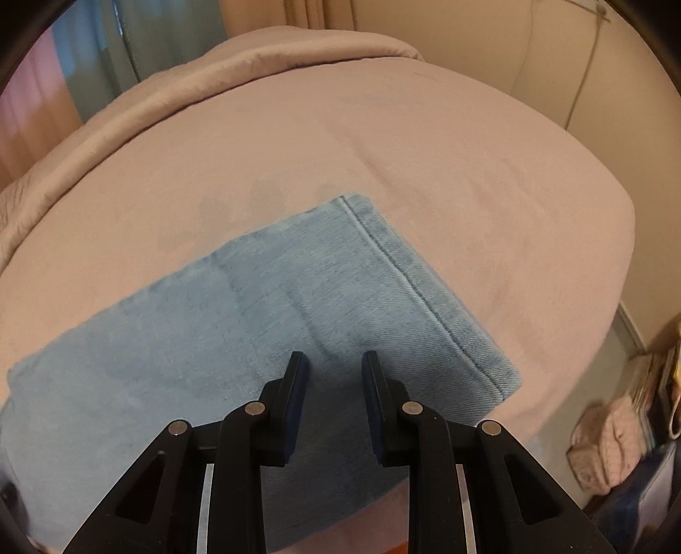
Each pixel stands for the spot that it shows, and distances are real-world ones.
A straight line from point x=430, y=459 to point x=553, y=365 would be 4.5 inches long.
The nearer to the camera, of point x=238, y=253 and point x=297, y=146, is point x=238, y=253.
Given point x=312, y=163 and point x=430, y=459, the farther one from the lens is point x=312, y=163.
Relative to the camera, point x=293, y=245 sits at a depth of 6.1 inches.
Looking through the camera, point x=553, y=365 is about 4.3 inches away.
